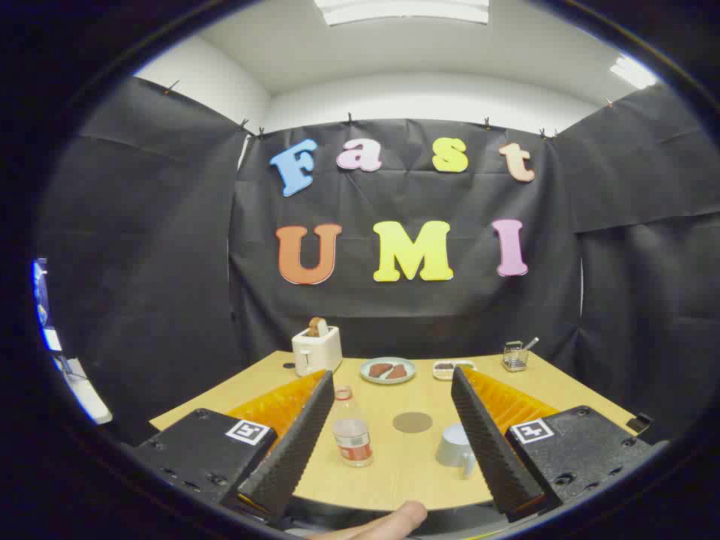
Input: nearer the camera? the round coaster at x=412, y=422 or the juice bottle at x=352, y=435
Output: the juice bottle
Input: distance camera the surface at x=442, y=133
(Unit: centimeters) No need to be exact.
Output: about 106 cm
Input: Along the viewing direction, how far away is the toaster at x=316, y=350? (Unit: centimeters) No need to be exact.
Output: about 76 cm
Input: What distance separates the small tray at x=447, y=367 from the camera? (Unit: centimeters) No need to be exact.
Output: about 79 cm
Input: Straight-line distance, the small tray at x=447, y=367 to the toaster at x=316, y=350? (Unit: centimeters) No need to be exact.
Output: about 48 cm
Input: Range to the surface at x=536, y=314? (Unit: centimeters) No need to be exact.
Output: about 90 cm
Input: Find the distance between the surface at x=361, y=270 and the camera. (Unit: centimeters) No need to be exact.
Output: about 108 cm
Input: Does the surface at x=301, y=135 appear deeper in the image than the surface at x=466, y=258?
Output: yes
